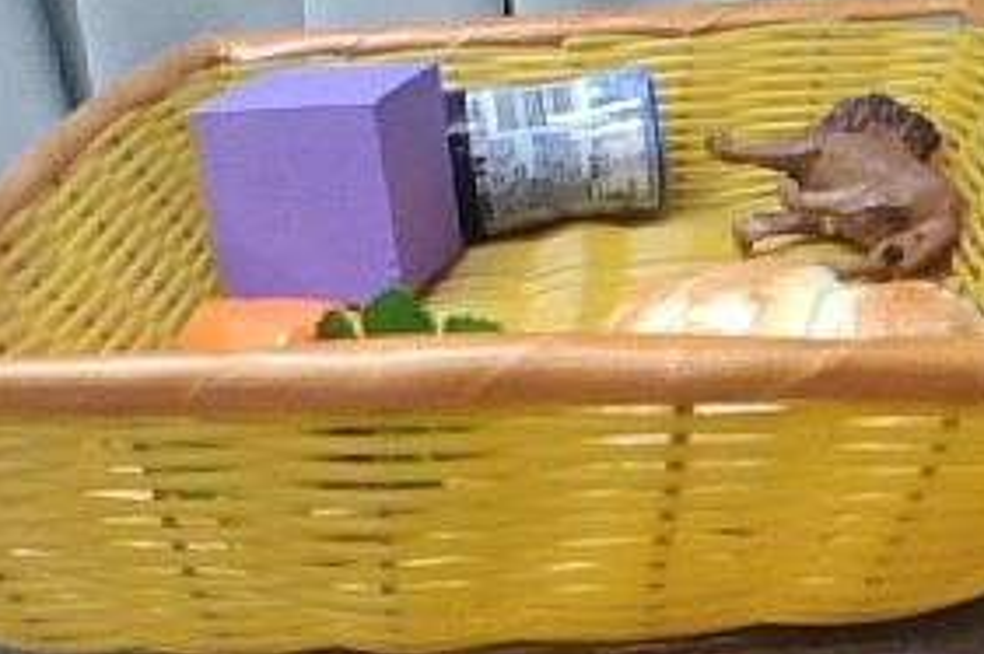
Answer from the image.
### If a vertical crop line were drawn between the small can at pixel column 562, row 148 and the brown toy animal at pixel column 863, row 183, which side, left or right, should you keep to retain the small can at pixel column 562, row 148?
left

### Suppose the small can at pixel column 562, row 148 and the brown toy animal at pixel column 863, row 183 swapped spots. In the image, which side of the brown toy animal at pixel column 863, row 183 would the small can at pixel column 562, row 148 then be on: right or left?
right

